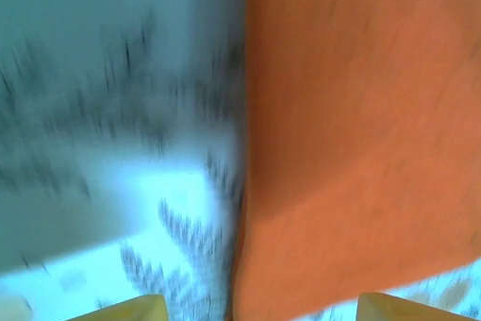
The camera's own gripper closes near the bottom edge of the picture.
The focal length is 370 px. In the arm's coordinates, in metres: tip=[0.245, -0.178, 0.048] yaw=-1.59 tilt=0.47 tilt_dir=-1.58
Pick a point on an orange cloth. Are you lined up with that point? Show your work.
Orange cloth: pixel (400, 65)
Spot straight below the gripper: (212, 236)
Error right in the picture ≈ 0.062 m
Error up in the picture ≈ 0.052 m
Picture right, in the arm's axes = (cos(yaw), sin(yaw)) = (cos(-1.59), sin(-1.59)) = (-0.019, -1.000)
Picture up, in the arm's axes = (-sin(yaw), cos(yaw)) = (1.000, -0.019)
Move = error right * picture right + error up * picture up = 0.062 * (-0.019, -1.000) + 0.052 * (1.000, -0.019) = (0.051, -0.063) m
New position = tip + move = (0.245, -0.178) + (0.051, -0.063) = (0.296, -0.241) m
Length of the move = sqrt(0.051^2 + (-0.063)^2) = 0.081 m
Lined up (within 0.02 m)? 0.081 >= 0.02, so no
